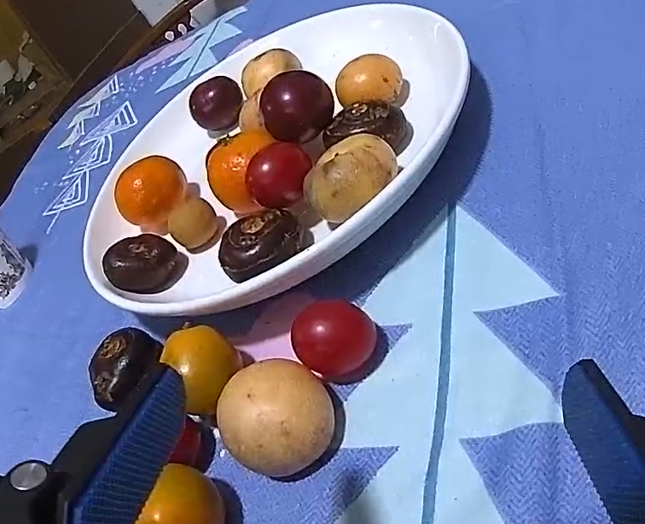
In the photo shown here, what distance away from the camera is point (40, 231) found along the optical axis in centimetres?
47.2

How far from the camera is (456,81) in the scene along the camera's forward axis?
0.240m

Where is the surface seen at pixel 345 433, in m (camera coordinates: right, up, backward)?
(0.008, -0.065, -0.192)

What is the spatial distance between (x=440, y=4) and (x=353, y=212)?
0.236 meters

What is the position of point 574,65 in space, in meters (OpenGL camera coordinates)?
(0.138, 0.108, -0.252)

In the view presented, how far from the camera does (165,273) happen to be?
27.2cm

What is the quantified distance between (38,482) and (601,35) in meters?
0.326

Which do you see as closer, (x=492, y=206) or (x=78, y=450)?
(x=78, y=450)

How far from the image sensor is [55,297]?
1.217 ft

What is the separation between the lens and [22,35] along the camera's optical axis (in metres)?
1.299

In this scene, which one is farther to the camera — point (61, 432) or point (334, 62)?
point (334, 62)

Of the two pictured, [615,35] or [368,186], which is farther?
[615,35]

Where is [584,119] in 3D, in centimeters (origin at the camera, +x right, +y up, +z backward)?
(12.7, 6.9, -22.6)

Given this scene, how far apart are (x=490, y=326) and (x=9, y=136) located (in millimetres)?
1373

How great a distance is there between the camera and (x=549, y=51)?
0.881ft

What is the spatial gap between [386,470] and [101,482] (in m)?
0.119

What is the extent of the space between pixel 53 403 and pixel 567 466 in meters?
0.289

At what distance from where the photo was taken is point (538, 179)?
21.9cm

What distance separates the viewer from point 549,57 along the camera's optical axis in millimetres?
265

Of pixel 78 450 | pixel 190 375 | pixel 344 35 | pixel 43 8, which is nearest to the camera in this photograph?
pixel 78 450

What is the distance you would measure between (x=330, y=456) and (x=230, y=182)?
0.147m

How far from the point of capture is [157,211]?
30.7 centimetres

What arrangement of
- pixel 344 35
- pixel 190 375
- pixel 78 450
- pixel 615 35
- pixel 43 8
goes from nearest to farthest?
pixel 78 450 → pixel 190 375 → pixel 615 35 → pixel 344 35 → pixel 43 8
